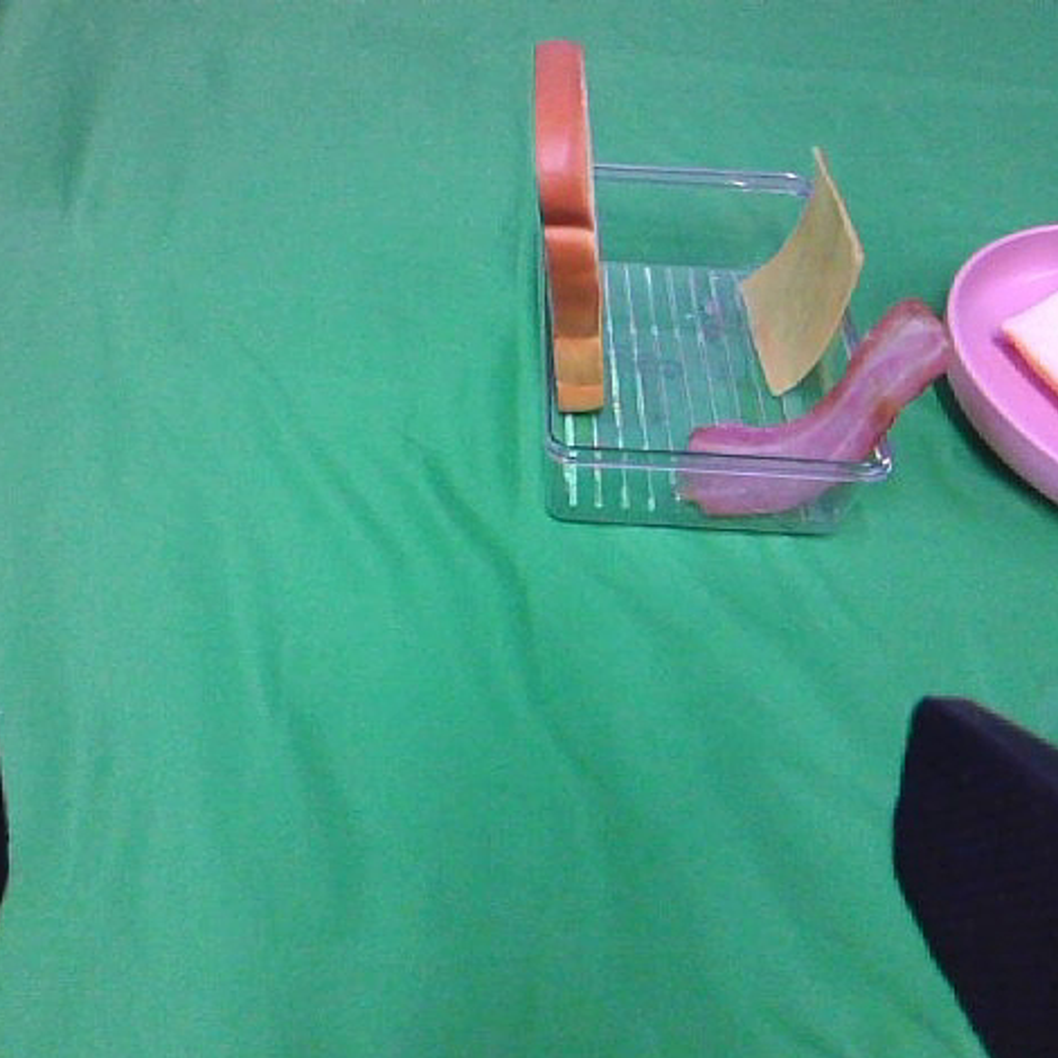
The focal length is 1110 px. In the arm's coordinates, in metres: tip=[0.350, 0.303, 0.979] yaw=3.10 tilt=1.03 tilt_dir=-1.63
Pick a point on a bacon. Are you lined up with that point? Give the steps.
Bacon: pixel (908, 350)
Where the gripper would land if it went straight down: below the picture
Error right in the picture ≈ 0.185 m
Error up in the picture ≈ 0.257 m
Picture right, in the arm's axes = (cos(yaw), sin(yaw)) = (cos(3.10), sin(3.10)) = (-0.999, 0.042)
Picture up, in the arm's axes = (-sin(yaw), cos(yaw)) = (-0.042, -0.999)
Move = error right * picture right + error up * picture up = 0.185 * (-0.999, 0.042) + 0.257 * (-0.042, -0.999) = (-0.196, -0.249) m
New position = tip + move = (0.350, 0.303) + (-0.196, -0.249) = (0.154, 0.054) m
Distance to move = sqrt((-0.196)^2 + (-0.249)^2) = 0.317 m
Lined up (within 0.02 m)? 0.317 >= 0.02, so no
